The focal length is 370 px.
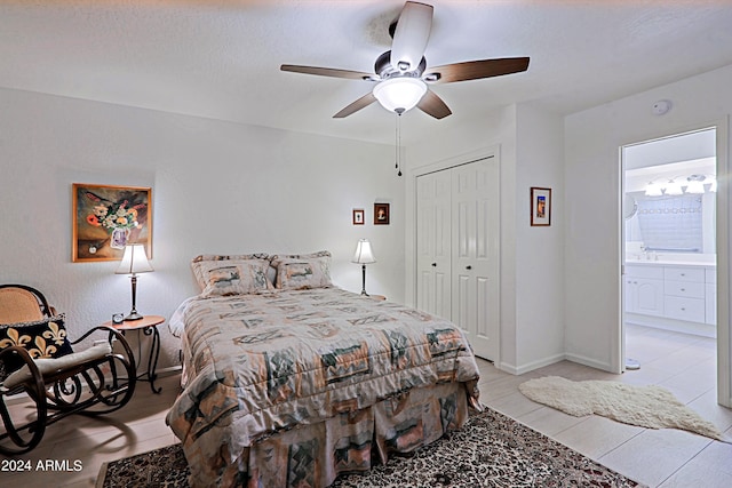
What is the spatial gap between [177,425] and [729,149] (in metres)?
3.92

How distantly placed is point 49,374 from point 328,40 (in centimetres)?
263

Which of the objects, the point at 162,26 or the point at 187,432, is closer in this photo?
the point at 187,432

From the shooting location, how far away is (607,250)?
3443 millimetres

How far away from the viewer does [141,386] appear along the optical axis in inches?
124

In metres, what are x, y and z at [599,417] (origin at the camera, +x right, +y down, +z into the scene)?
(1.62, 1.20, 2.53)

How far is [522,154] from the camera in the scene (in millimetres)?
3426

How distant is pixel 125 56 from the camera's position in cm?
246

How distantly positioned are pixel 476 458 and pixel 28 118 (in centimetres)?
417

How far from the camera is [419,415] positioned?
2139mm

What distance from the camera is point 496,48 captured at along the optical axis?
234cm

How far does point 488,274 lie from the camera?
3.70 metres

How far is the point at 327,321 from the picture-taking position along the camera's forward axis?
2.25 metres

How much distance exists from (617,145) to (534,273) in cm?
138

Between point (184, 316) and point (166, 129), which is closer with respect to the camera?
point (184, 316)

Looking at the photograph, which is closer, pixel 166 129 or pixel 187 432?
pixel 187 432

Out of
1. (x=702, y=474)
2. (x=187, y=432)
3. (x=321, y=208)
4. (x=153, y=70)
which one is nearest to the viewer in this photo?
(x=187, y=432)

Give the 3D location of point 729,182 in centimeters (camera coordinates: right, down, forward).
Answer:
(263, -45, 265)

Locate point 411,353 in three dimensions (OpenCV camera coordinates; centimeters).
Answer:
(26, 63, 210)

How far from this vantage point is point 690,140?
4328 mm

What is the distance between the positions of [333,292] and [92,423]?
2.00 m

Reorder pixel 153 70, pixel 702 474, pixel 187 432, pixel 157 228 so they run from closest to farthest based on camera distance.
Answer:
pixel 187 432, pixel 702 474, pixel 153 70, pixel 157 228

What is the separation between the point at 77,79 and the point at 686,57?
4.42 meters
